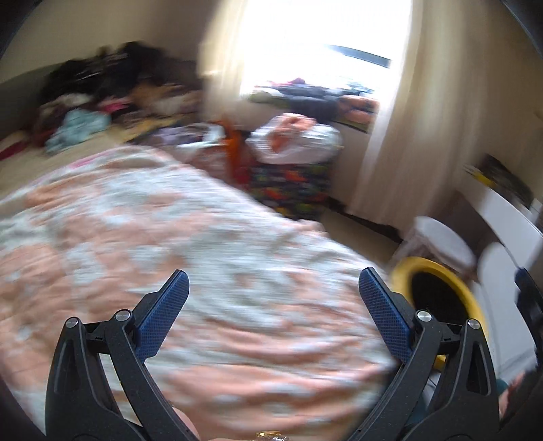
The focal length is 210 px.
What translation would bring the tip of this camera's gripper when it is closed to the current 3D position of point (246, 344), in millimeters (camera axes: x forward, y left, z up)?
(68, 26, -106)

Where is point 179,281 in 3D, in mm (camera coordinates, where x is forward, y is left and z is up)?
(96, 47, -33)

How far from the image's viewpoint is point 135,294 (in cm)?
20.1

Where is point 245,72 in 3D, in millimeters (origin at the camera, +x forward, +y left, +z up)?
(1352, 199, 1125)

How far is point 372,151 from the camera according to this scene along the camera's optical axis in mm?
1112

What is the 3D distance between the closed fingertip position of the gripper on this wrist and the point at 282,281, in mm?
167

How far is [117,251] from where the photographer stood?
0.802 ft

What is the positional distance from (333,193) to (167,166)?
122.1 centimetres

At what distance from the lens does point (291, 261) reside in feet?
1.066

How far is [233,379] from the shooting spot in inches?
6.17

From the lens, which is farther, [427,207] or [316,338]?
[427,207]

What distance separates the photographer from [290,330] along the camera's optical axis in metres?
0.226

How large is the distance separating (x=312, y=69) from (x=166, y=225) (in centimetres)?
218.0

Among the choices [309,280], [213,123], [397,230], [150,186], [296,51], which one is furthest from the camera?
[296,51]

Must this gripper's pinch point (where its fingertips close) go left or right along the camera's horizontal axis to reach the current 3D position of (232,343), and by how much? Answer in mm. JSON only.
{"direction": "left", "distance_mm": 42}

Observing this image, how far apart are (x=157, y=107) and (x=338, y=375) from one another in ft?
5.641

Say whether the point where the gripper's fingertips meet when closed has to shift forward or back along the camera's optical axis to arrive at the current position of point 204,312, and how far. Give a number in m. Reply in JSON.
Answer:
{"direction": "forward", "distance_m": 0.087}

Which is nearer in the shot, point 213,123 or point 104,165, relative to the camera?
point 104,165

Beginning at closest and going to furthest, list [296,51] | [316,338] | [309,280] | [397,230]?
[316,338] → [309,280] → [397,230] → [296,51]

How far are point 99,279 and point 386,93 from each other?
140.0 cm

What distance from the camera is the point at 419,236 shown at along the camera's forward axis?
71.5 cm

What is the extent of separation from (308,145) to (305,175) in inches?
6.73

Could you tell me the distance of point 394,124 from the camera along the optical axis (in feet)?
3.238

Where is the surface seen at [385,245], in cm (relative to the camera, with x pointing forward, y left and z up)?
(131.2, -81.1, -20.8)

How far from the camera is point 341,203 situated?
4.856 ft

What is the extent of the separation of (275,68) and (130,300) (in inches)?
92.49
